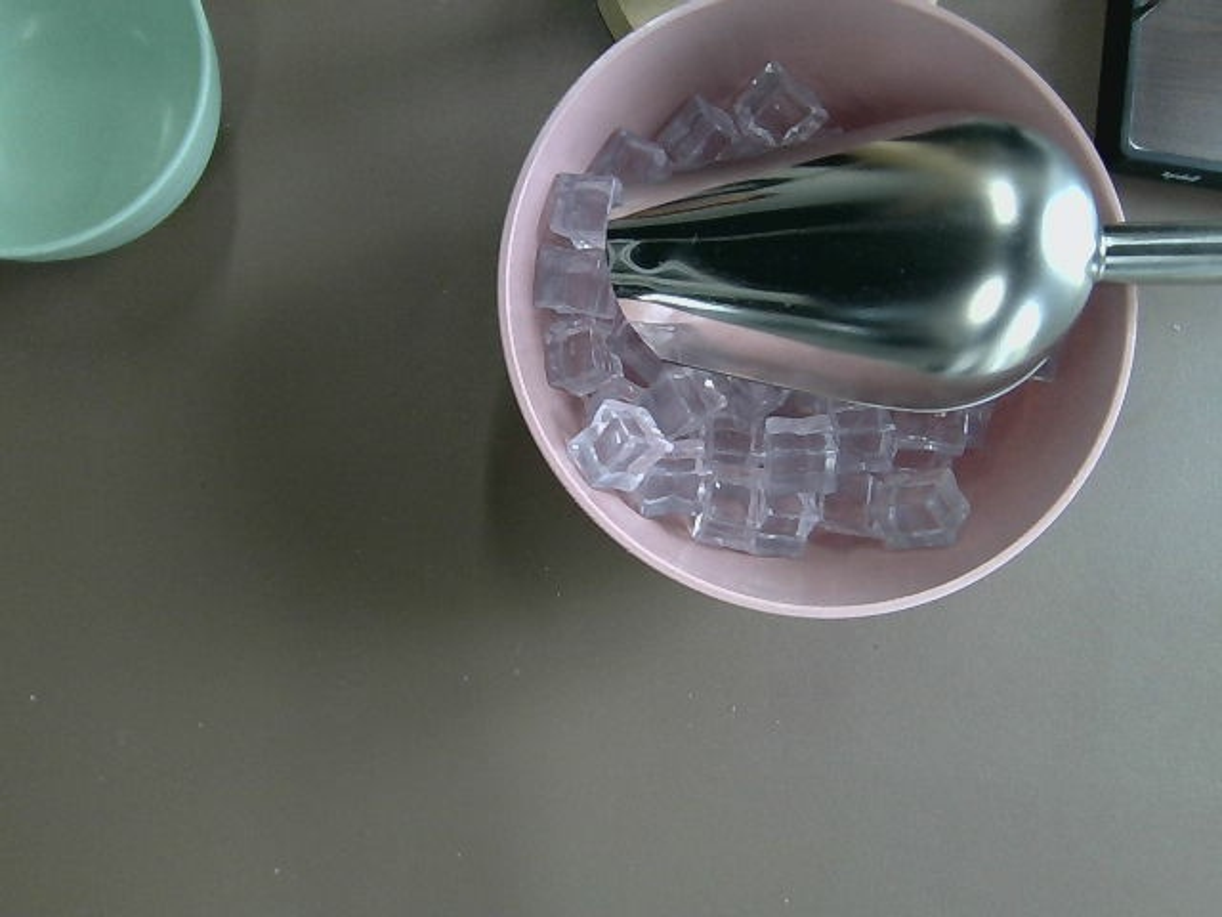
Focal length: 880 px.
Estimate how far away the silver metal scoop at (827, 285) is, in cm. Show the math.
Physical size ≈ 15.3 cm
Endpoints: (634, 324), (1138, 223)
Size in the image = sqrt((1138 - 634)^2 + (324 - 223)^2) = 514 px
Distance = focal length * physical size / size in the image = 880 * 15.3 / 514 = 26.2 cm
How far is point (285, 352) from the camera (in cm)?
35.3
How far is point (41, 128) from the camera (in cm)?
34.4
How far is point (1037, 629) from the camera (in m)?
0.362
